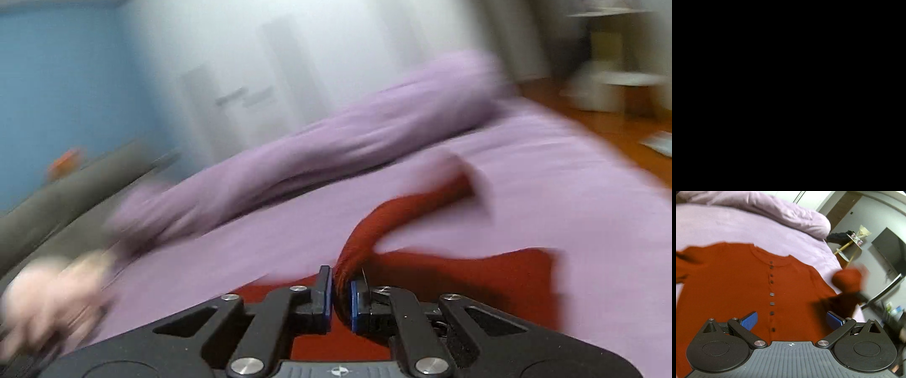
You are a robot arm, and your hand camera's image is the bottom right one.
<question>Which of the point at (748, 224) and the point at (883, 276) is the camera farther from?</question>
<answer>the point at (883, 276)</answer>
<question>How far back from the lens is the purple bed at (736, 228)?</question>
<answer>410 mm</answer>
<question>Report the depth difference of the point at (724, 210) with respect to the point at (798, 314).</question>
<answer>171 mm</answer>
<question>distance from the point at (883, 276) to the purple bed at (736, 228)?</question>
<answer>2064 mm</answer>
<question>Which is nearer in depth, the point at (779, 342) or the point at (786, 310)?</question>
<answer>the point at (779, 342)</answer>
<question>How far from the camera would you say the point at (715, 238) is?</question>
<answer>308 mm</answer>
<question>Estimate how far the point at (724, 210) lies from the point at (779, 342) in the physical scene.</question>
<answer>798 mm</answer>
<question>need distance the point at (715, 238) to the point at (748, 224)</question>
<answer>238 mm</answer>
